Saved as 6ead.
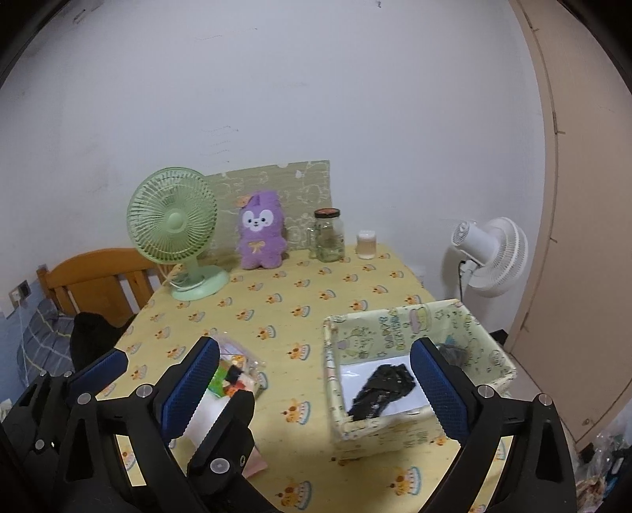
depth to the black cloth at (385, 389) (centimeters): 25.2
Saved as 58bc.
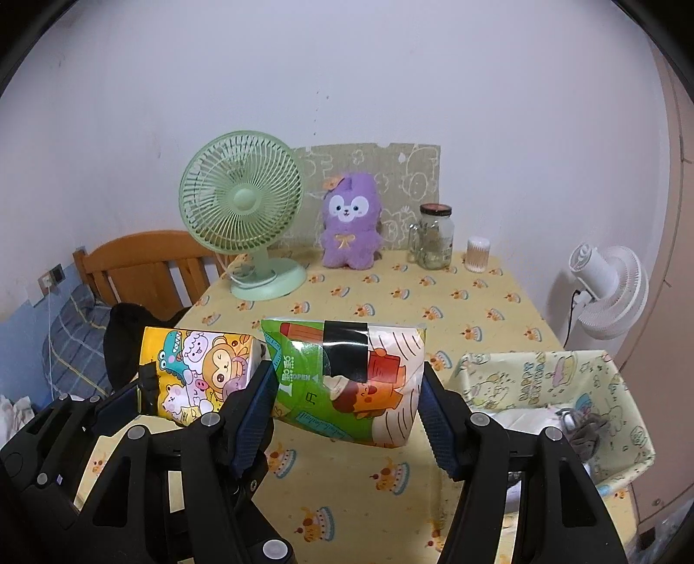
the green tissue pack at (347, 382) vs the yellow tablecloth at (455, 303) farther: yellow tablecloth
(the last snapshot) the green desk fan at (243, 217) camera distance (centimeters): 39.5
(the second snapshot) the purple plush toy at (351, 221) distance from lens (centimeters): 57.0
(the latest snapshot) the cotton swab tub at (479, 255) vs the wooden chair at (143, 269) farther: wooden chair
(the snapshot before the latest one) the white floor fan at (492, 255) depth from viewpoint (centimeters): 64.4
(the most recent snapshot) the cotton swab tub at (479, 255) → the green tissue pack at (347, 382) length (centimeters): 56.0
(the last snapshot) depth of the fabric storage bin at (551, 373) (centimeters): 20.9
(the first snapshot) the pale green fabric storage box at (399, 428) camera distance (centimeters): 17.3
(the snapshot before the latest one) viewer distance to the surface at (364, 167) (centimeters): 69.9
